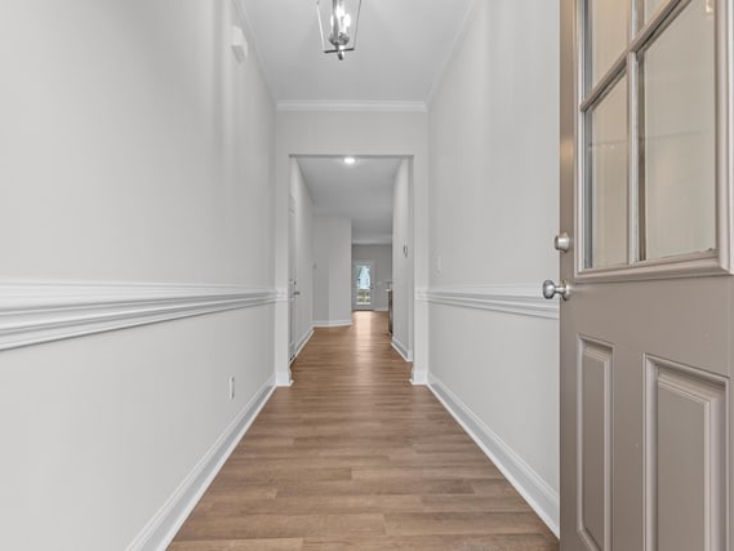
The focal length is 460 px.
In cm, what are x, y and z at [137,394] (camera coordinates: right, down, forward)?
(-65, 34, 129)

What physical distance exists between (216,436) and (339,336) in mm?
5900

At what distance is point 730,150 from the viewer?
2.07 ft

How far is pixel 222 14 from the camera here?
7.44 ft

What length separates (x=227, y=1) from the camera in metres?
2.37

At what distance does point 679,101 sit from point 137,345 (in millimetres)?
1382

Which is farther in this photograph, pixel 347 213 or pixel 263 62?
pixel 347 213

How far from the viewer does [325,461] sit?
218cm

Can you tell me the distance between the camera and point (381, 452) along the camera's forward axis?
2.31 meters

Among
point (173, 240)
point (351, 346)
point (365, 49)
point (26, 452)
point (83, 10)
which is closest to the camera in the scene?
point (26, 452)

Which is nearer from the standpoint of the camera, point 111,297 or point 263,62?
point 111,297

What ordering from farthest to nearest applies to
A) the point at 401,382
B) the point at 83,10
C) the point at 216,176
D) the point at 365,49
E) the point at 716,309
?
the point at 401,382, the point at 365,49, the point at 216,176, the point at 83,10, the point at 716,309

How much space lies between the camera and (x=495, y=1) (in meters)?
2.26

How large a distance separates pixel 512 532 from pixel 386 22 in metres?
2.76

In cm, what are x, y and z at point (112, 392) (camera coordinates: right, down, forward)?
(-64, 30, 115)

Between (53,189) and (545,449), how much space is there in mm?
1719

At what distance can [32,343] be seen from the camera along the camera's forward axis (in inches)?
33.1

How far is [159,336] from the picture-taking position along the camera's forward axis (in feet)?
4.75

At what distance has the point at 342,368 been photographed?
4.72 meters

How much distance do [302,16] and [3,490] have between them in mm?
2792

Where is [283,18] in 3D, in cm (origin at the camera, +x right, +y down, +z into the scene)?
(-51, -157, 279)

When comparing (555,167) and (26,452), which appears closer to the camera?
(26,452)

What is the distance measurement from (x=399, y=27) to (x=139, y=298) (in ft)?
7.98
